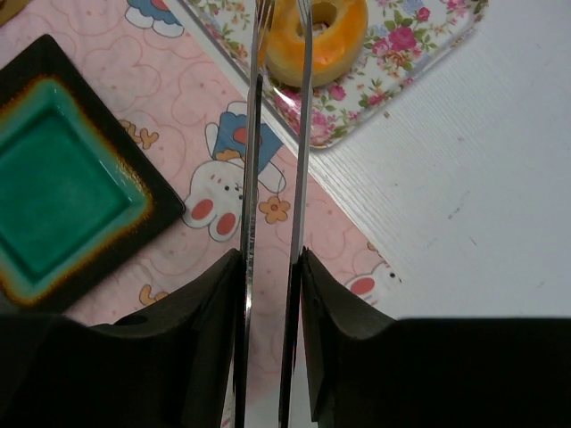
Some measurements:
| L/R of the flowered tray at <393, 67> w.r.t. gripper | Right. |
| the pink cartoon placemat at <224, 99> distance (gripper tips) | 22.7cm. |
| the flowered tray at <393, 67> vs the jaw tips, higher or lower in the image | Higher. |
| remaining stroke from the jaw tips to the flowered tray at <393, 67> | 23.4cm. |
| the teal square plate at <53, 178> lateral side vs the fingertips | Left. |
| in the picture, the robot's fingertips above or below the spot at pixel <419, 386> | Above. |
